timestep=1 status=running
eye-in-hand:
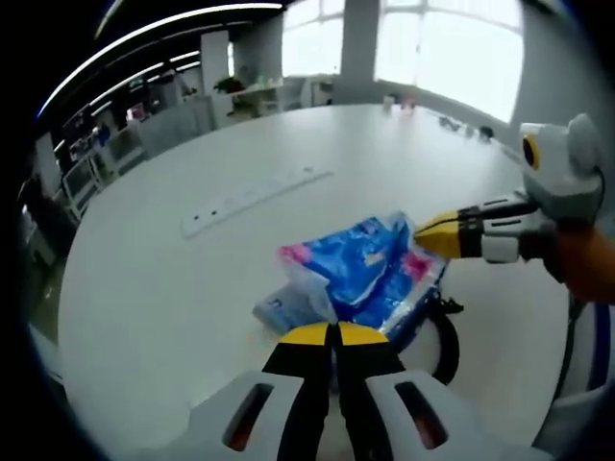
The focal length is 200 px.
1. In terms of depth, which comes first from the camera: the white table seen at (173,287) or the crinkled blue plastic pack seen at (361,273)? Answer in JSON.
{"estimate": "crinkled blue plastic pack"}
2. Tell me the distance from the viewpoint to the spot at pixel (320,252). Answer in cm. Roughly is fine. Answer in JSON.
{"estimate_cm": 16}
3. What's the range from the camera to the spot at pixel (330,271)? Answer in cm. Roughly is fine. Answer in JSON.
{"estimate_cm": 15}
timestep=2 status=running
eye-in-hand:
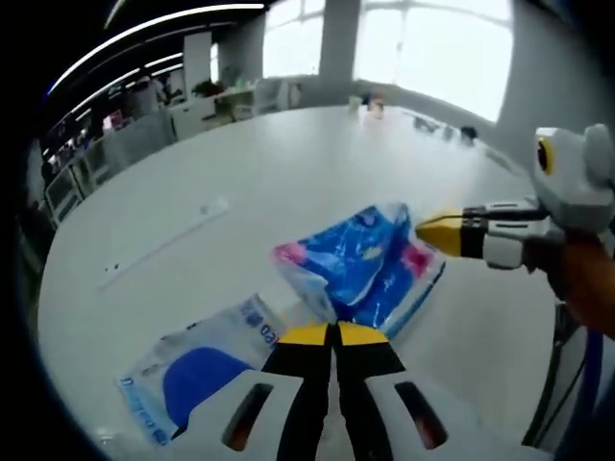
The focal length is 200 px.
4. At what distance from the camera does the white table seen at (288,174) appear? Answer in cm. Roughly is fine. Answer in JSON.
{"estimate_cm": 40}
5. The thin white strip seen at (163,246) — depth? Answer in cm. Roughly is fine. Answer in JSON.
{"estimate_cm": 24}
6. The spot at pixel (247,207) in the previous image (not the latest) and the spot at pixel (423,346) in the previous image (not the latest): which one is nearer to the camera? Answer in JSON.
{"estimate": "spot at pixel (423,346) in the previous image (not the latest)"}
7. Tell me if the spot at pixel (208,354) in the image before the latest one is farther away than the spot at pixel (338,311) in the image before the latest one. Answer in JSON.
{"estimate": true}
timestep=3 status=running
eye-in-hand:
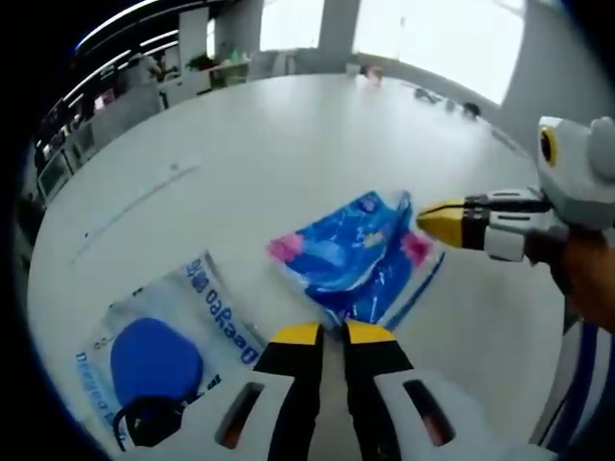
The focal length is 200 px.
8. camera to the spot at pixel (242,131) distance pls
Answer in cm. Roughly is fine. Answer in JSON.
{"estimate_cm": 31}
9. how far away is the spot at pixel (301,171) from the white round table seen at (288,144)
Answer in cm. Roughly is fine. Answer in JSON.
{"estimate_cm": 8}
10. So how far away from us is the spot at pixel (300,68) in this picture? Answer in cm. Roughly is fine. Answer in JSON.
{"estimate_cm": 187}
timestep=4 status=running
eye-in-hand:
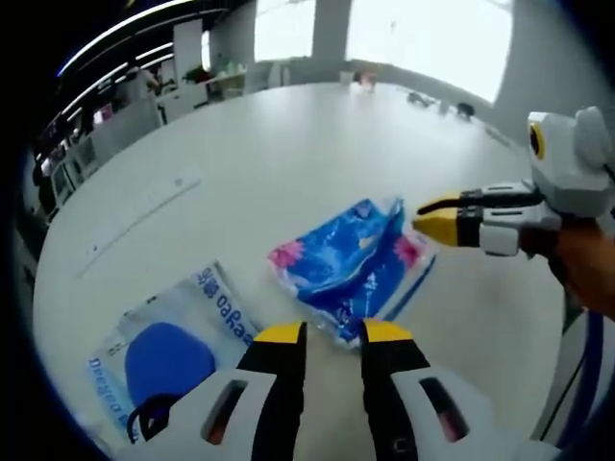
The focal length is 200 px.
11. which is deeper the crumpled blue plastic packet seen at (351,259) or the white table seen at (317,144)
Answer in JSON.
{"estimate": "white table"}
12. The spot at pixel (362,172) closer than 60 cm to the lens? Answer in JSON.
{"estimate": true}
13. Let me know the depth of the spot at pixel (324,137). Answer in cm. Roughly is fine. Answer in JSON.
{"estimate_cm": 37}
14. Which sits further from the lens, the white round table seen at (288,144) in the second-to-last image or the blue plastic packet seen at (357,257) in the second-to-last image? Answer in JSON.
{"estimate": "white round table"}
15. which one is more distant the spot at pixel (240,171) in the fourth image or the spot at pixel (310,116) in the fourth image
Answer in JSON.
{"estimate": "spot at pixel (310,116) in the fourth image"}
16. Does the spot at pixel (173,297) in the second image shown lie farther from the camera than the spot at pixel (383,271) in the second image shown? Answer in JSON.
{"estimate": true}
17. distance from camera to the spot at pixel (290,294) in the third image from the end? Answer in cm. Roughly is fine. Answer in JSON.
{"estimate_cm": 22}
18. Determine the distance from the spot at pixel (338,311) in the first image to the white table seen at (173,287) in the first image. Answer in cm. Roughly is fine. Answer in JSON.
{"estimate_cm": 22}
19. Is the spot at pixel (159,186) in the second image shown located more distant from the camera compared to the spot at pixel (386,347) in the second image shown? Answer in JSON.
{"estimate": true}
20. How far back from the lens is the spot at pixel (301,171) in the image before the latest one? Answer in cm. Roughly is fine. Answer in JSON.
{"estimate_cm": 25}
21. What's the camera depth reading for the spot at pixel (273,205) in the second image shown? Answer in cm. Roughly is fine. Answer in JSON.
{"estimate_cm": 32}
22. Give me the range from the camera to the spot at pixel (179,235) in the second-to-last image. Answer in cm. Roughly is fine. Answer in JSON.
{"estimate_cm": 17}
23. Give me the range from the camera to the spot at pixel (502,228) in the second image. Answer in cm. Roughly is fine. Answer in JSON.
{"estimate_cm": 10}
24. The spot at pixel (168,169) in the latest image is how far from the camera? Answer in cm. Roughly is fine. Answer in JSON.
{"estimate_cm": 29}
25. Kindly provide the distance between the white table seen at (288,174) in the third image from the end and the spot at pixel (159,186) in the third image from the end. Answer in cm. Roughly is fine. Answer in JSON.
{"estimate_cm": 33}
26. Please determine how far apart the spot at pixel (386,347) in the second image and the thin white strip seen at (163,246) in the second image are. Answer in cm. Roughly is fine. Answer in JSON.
{"estimate_cm": 33}
